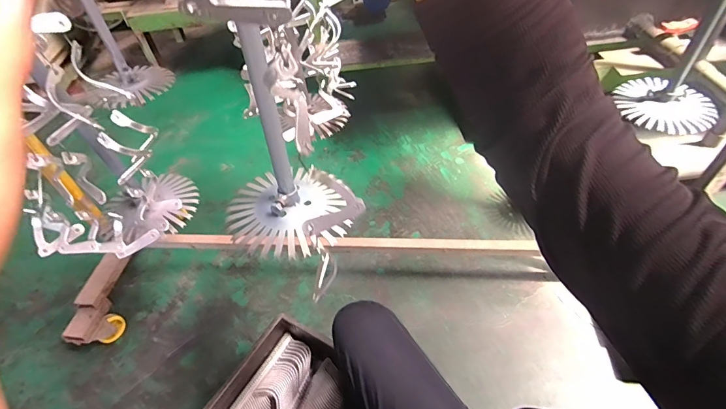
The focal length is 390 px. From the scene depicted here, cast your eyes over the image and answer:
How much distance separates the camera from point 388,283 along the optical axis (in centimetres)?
116.3

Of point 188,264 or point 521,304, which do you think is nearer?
point 521,304

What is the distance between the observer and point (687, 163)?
48.27 inches

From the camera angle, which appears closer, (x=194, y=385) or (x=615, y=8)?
(x=194, y=385)

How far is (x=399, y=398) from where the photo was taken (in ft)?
1.816

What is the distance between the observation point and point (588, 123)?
0.229 meters

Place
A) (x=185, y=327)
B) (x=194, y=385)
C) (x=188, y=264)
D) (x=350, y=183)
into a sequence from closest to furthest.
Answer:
(x=194, y=385) → (x=185, y=327) → (x=188, y=264) → (x=350, y=183)

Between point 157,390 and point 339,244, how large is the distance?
0.600 metres

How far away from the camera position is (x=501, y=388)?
3.114ft

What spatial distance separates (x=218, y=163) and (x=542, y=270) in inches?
51.63

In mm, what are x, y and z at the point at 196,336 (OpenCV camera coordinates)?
(-469, 371, 1085)

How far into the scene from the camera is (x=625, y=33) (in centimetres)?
146.3

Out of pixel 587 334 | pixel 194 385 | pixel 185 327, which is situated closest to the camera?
pixel 587 334

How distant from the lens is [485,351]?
990 millimetres

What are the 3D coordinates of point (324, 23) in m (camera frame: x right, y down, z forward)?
(-0.082, -0.388, 0.827)

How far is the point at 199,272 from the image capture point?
4.098 ft

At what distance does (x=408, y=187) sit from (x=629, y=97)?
72.5 cm

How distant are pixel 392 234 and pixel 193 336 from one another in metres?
0.670

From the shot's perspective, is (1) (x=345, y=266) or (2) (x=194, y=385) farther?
(1) (x=345, y=266)

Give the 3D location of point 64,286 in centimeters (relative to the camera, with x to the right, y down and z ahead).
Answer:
(-96.4, 26.5, 124.9)

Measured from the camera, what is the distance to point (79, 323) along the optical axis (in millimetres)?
1011

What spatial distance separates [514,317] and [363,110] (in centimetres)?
115.0

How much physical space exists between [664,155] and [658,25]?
0.485 m
